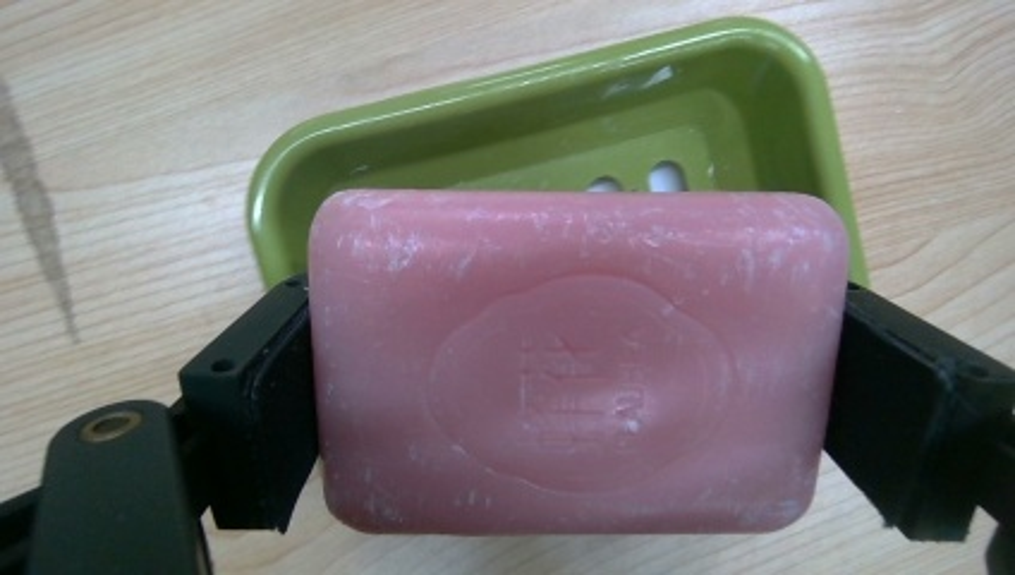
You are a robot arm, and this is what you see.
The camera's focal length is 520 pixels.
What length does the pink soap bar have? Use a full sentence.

The longest visible dimension of the pink soap bar is 0.077 m.

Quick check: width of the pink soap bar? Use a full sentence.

The true width of the pink soap bar is 0.051 m.

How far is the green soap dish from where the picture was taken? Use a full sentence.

The camera sees the green soap dish at a depth of 0.131 m.

